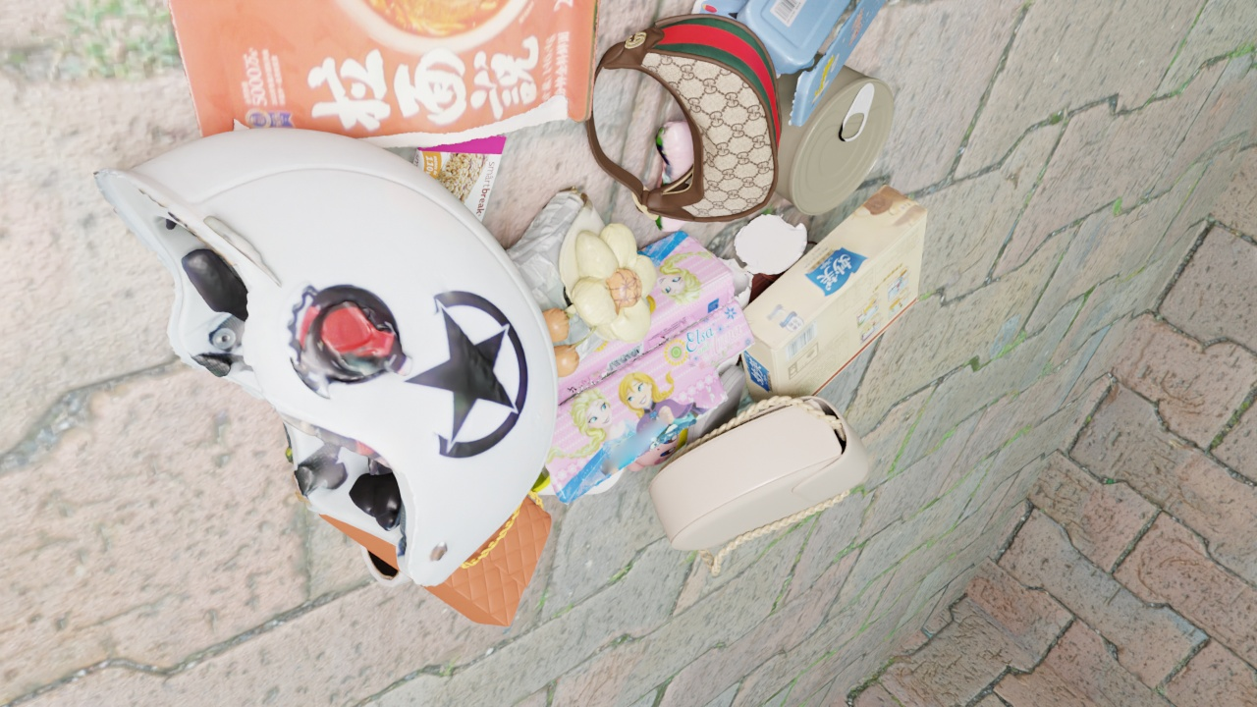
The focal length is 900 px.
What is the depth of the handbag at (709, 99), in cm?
65.9
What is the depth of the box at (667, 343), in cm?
74.4
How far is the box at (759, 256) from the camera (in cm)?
87.3
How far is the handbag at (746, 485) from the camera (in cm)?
88.8
